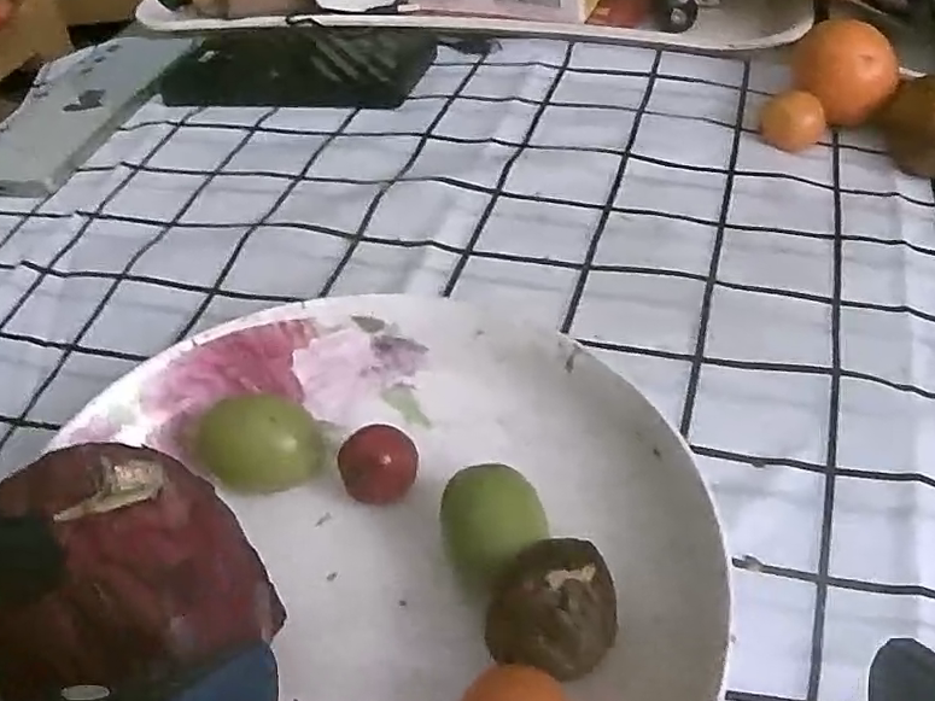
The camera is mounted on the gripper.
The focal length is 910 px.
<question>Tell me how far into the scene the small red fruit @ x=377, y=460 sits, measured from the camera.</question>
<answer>approximately 9.7in</answer>
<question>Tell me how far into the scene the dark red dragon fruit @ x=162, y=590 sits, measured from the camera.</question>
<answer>approximately 6.7in</answer>
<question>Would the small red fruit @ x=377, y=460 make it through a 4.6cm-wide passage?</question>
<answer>yes</answer>
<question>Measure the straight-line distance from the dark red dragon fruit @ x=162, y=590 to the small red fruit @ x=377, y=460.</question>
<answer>approximately 3.4in</answer>
